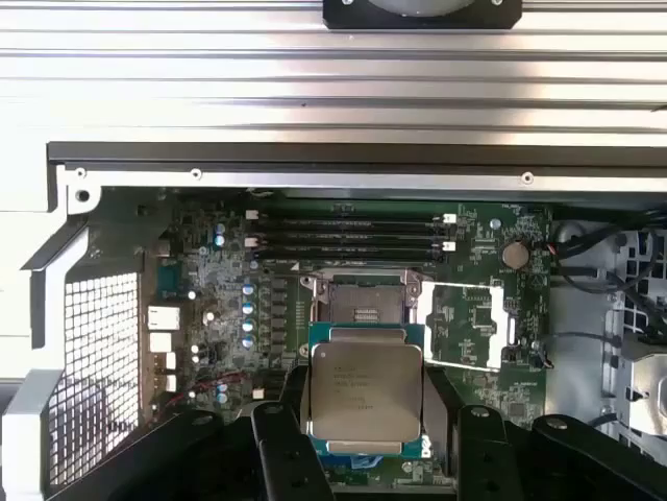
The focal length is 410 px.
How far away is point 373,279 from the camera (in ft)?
1.053

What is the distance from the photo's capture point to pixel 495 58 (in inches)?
13.11

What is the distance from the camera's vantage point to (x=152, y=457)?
87 mm

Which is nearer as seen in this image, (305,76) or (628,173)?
(628,173)

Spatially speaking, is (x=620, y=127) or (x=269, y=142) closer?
(x=269, y=142)

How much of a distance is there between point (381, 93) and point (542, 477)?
0.301 metres

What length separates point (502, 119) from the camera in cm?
33.5

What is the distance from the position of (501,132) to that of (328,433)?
0.281 metres

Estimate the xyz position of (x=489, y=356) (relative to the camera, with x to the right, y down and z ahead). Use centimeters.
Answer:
(12.2, 7.9, 32.3)

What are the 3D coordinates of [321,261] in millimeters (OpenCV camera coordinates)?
(-10, 5, 322)

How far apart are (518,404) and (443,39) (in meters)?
0.300

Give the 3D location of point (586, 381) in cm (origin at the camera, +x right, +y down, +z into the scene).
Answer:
(20.9, 10.4, 33.8)

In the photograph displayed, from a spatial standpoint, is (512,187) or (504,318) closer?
(512,187)

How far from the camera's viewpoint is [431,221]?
315mm

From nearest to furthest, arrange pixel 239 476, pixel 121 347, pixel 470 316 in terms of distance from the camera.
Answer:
pixel 239 476 < pixel 121 347 < pixel 470 316

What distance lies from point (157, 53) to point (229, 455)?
0.349 metres

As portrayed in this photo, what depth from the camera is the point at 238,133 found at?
342 mm

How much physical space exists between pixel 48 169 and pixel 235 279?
167 mm

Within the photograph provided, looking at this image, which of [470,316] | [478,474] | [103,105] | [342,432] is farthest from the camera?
[103,105]

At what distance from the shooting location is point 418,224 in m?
0.317

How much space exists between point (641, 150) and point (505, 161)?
2.21 inches

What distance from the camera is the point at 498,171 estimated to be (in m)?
0.170

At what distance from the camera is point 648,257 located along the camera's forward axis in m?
0.299
